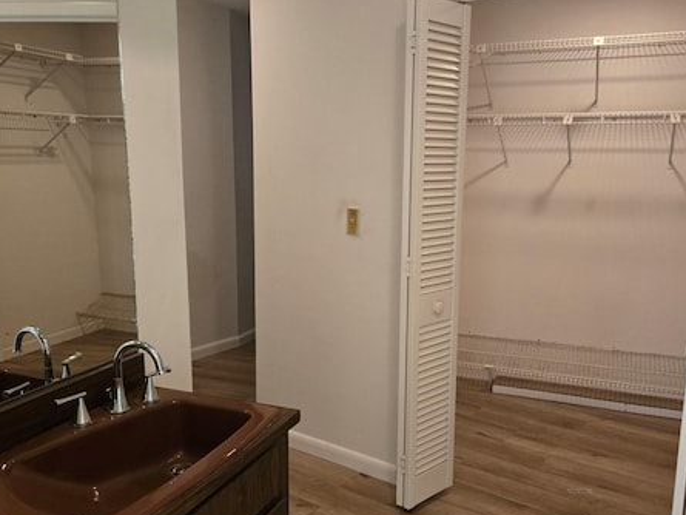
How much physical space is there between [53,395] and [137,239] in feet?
1.94

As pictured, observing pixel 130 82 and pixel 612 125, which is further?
pixel 612 125

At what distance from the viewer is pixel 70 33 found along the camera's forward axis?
1.85 metres

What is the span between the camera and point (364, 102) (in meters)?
2.94

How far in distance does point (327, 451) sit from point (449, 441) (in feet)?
2.34

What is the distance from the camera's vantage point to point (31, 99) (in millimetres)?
1705

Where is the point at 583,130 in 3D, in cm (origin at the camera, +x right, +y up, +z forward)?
(160, 84, 412)

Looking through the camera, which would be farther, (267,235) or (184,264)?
(267,235)

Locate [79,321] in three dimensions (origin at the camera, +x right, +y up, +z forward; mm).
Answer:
(-786, -194, 1891)

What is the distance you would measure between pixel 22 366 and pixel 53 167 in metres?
0.55

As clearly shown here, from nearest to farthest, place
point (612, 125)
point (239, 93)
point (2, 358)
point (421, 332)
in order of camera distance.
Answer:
1. point (2, 358)
2. point (421, 332)
3. point (612, 125)
4. point (239, 93)

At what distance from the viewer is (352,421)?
125 inches

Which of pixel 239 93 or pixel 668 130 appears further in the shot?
pixel 239 93

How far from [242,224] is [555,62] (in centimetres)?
273

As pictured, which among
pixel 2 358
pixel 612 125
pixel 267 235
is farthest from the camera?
pixel 612 125

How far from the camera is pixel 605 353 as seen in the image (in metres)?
4.22

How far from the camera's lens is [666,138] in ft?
12.7

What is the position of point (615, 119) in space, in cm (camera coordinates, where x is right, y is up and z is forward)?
(169, 85, 384)

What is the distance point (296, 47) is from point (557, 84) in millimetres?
1940

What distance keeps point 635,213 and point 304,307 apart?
231 cm

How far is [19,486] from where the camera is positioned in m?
1.46

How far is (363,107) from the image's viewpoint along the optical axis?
116 inches

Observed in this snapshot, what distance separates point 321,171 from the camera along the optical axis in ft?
10.3
